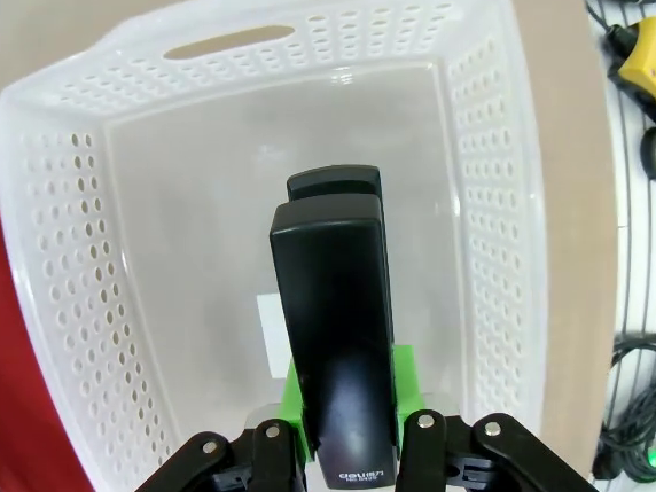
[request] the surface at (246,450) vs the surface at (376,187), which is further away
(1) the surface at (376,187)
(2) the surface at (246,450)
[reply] 1
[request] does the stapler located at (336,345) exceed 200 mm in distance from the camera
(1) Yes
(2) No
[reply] 2
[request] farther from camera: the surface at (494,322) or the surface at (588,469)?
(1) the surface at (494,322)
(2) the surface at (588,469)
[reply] 2
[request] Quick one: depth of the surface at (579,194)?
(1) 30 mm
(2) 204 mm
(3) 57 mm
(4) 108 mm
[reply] 2
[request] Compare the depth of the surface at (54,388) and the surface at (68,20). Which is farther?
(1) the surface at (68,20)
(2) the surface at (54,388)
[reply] 1
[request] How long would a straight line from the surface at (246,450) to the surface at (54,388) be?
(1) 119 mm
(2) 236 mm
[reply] 1
